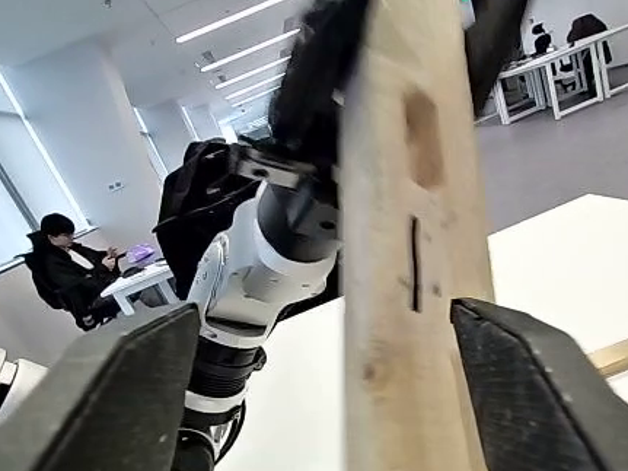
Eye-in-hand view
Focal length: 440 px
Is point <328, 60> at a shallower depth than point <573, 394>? no
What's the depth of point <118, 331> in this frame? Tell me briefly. The camera's distance to point <118, 331> comes out to 72 millimeters.
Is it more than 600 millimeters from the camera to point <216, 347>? no
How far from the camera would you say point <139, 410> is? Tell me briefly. The distance between the lens and point <139, 410> is 70 millimeters.
